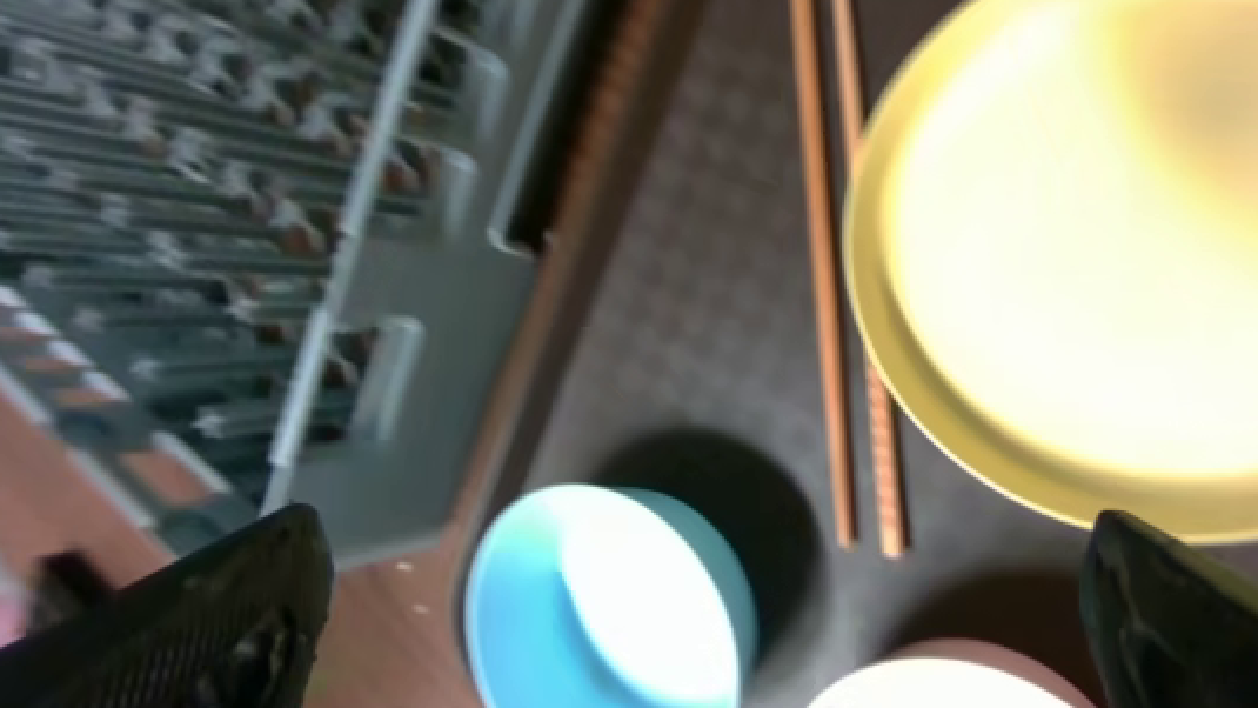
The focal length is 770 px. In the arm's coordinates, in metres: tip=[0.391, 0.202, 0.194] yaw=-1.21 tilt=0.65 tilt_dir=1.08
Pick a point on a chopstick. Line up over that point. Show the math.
Chopstick: pixel (847, 55)
Spot straight below the gripper: (940, 421)
Gap right in the image ≈ -0.034 m
Gap up in the image ≈ 0.134 m
Image right, in the arm's axes = (cos(yaw), sin(yaw)) = (cos(-1.21), sin(-1.21)) = (0.353, -0.936)
Image up, in the arm's axes = (-sin(yaw), cos(yaw)) = (0.936, 0.353)
Move = gap right × image right + gap up × image up = -0.034 × (0.353, -0.936) + 0.134 × (0.936, 0.353) = (0.113, 0.079) m
New position = tip + move = (0.391, 0.202) + (0.113, 0.079) = (0.504, 0.281) m
Length of the move = √(0.113² + 0.079²) = 0.138 m
Lined up already (within 0.02 m)? 0.138 ≥ 0.02, so no
